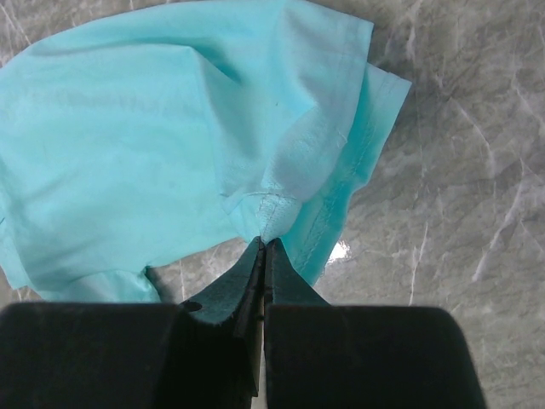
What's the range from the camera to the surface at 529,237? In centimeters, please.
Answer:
Around 24.1 cm.
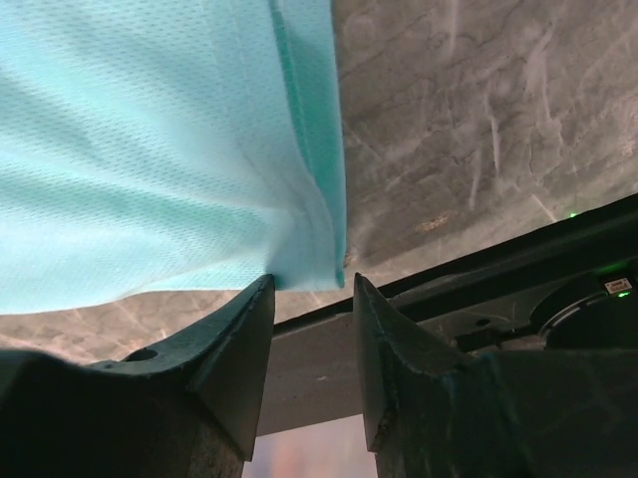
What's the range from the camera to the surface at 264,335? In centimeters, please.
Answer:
Around 12.8 cm.
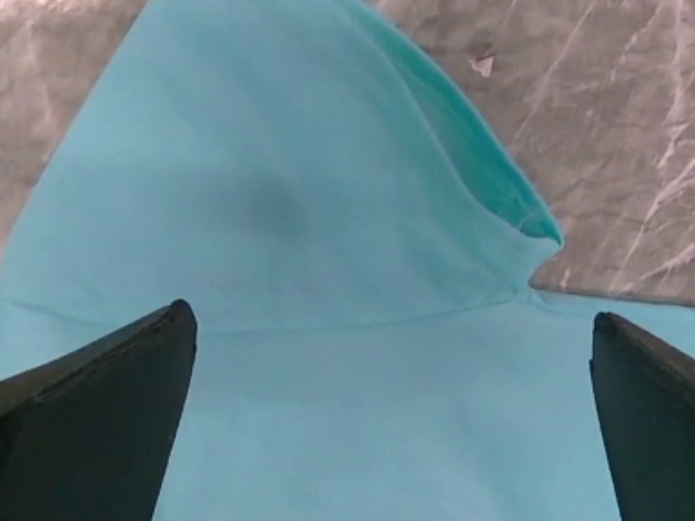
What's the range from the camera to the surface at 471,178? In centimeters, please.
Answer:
Around 25.6 cm.
